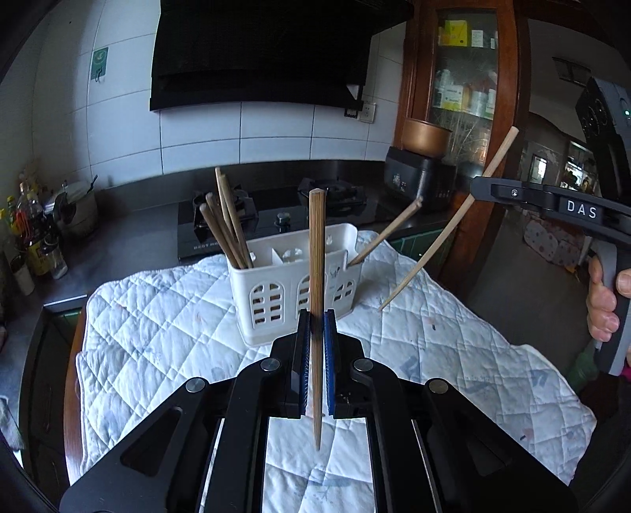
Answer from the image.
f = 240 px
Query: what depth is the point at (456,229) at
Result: Somewhere near 99.7cm.
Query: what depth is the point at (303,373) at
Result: Somewhere near 7.8cm.
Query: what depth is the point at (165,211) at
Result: Somewhere near 75.9cm.
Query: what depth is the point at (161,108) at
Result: Somewhere near 60.2cm.
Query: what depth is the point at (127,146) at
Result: Somewhere near 64.7cm.
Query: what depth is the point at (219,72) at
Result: Somewhere near 63.8cm.
